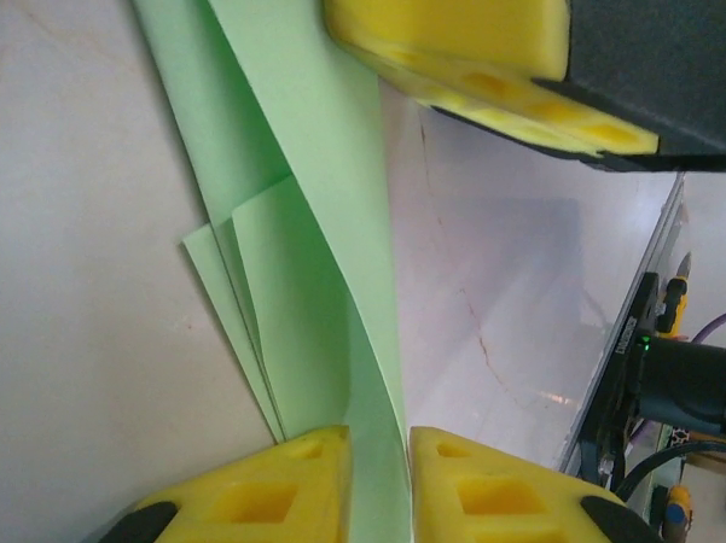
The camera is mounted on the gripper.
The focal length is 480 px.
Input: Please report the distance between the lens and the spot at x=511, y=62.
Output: About 6.4 cm.
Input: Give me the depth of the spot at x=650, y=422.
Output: The camera is 38.8 cm from the spot at x=650, y=422.
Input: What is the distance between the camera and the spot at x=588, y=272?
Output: Depth: 25.3 cm.
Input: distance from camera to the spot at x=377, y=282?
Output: The spot at x=377, y=282 sits about 9.6 cm away.
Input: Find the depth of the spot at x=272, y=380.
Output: Depth: 8.2 cm.
